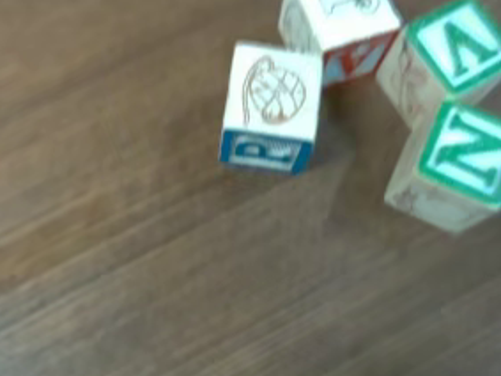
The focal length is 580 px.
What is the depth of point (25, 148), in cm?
20.7
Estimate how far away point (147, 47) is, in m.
0.217
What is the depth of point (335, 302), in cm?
19.9
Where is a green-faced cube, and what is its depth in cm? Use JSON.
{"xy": [455, 171], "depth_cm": 17.8}
